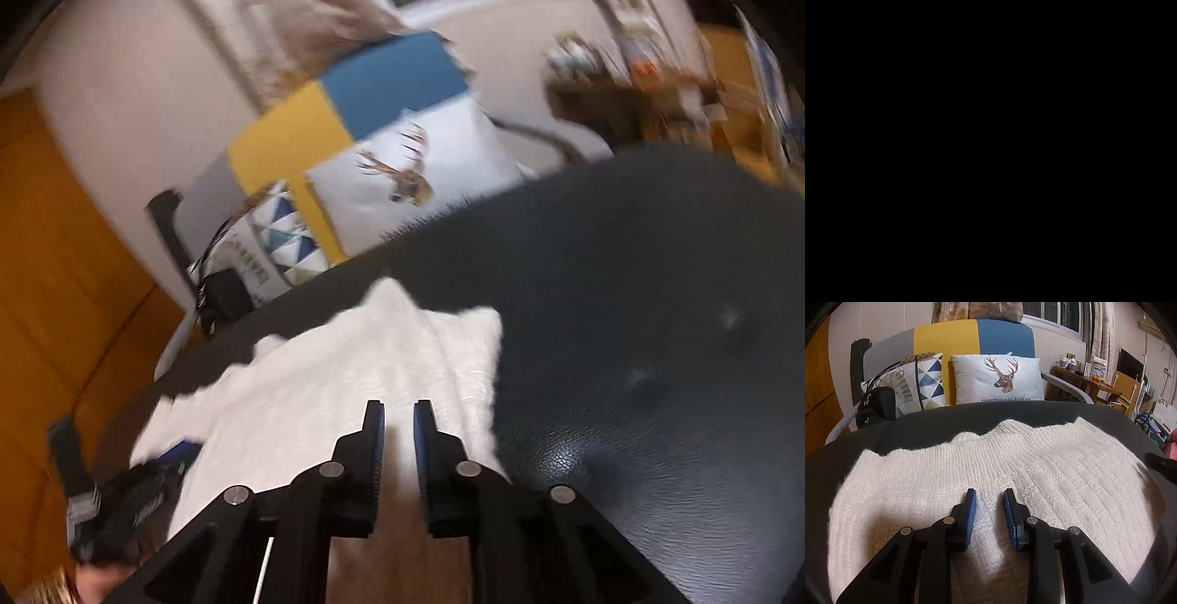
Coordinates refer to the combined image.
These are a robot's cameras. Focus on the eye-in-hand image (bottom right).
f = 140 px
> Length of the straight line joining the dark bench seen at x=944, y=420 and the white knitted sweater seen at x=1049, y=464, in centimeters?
Approx. 20.5 cm.
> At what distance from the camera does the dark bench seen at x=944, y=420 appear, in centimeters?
Approx. 26.2 cm.
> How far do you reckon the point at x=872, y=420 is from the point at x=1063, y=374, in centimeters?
Approx. 146.5 cm.
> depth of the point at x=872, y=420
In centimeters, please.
Approx. 48.3 cm.
